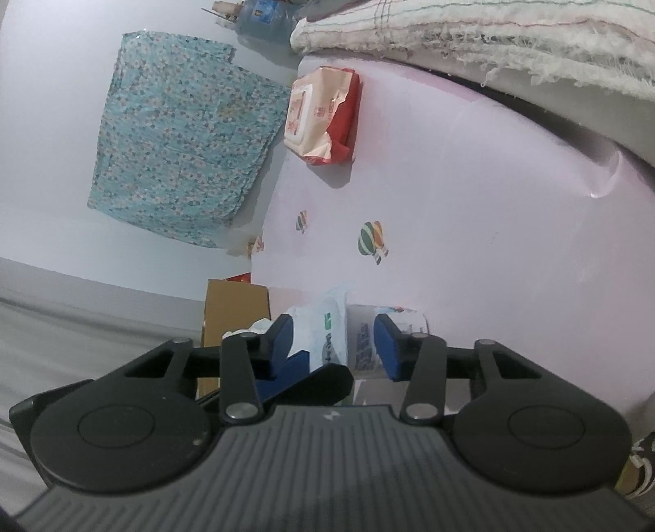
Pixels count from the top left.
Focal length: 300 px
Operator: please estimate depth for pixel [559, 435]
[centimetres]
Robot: roughly 4.1 centimetres
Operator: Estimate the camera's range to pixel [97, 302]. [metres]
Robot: roughly 1.659 metres
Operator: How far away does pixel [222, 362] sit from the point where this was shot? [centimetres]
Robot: roughly 7.7 centimetres
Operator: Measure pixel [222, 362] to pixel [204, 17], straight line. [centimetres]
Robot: roughly 194.2 centimetres
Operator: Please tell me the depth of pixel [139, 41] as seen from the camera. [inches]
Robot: roughly 46.1 inches
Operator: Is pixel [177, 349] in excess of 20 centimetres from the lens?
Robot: no
